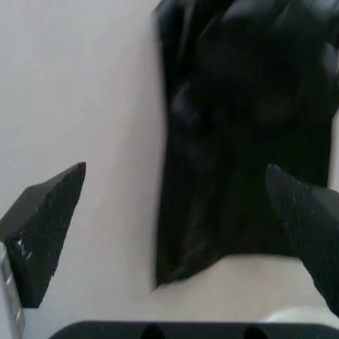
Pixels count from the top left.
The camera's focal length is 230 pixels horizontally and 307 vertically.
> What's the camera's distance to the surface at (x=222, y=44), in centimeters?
around 33.5 cm
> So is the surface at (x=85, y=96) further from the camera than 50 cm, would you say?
no
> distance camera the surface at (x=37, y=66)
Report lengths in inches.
around 12.7 in
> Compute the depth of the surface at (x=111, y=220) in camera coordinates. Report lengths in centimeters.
around 39.9 cm
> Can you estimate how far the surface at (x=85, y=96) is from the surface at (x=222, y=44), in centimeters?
around 21.4 cm
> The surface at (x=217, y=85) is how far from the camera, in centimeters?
around 35.1 cm
